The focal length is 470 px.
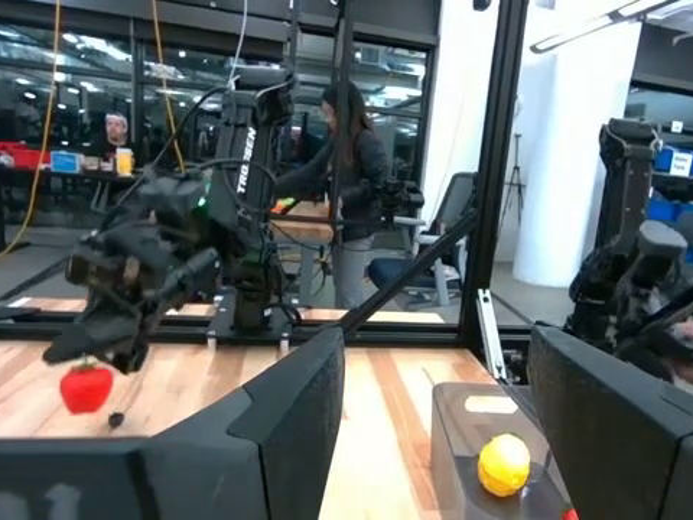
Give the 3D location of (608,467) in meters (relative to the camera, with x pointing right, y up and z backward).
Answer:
(0.041, -0.032, -0.069)

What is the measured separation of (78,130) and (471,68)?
3.563 meters

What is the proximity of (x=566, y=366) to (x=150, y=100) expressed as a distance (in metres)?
4.569

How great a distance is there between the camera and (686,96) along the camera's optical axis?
4.612m

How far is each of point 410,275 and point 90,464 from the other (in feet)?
2.431

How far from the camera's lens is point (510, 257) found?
4.916 meters

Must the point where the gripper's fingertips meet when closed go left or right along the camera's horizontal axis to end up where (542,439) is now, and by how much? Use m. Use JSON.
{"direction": "right", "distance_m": 0.190}

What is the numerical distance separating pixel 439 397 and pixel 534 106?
184.16 inches

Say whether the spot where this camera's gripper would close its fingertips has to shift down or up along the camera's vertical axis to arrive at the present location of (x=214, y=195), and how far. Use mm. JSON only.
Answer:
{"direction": "up", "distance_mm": 94}

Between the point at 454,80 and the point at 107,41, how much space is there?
305.7 cm

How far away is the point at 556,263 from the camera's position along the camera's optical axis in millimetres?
4426

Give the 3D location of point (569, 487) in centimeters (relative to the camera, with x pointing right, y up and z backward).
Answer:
(4.1, -4.2, -8.2)

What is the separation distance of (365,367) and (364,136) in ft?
5.434

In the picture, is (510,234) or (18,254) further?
(510,234)

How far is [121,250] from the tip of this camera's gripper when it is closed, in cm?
40.8

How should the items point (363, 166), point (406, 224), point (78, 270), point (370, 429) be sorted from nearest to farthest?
point (78, 270)
point (370, 429)
point (363, 166)
point (406, 224)

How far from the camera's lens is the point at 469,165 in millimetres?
4637

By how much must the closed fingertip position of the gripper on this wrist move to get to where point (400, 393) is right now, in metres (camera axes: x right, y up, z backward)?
(0.054, -0.160, -0.518)

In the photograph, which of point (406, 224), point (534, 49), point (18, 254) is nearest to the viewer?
point (406, 224)

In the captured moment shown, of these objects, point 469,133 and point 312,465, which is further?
point 469,133

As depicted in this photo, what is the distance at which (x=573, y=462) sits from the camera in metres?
0.080

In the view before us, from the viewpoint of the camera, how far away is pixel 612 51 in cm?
404.5

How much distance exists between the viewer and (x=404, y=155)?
15.613ft

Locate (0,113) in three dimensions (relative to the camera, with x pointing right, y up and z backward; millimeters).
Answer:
(-2745, 1170, -3990)

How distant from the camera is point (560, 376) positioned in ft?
0.276

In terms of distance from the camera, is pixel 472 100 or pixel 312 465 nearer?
pixel 312 465

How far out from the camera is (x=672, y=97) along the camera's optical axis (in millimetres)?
4616
